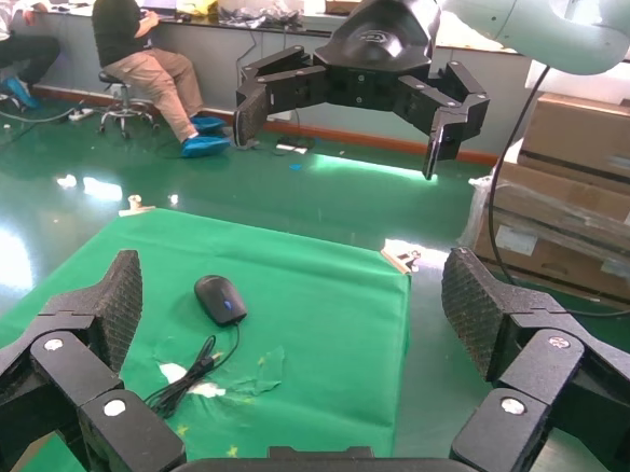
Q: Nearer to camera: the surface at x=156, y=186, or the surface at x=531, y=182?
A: the surface at x=531, y=182
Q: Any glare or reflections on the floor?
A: Yes, bright reflections in several spots
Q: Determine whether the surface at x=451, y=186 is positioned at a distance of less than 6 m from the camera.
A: yep
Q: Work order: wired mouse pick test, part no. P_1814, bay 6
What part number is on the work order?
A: P_1814
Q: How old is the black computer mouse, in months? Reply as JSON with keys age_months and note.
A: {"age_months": null, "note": "can't tell the age from a photo"}
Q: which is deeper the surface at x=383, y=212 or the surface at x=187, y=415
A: the surface at x=383, y=212
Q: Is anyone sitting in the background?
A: Yes, on a stool
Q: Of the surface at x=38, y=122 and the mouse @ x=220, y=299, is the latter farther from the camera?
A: nope
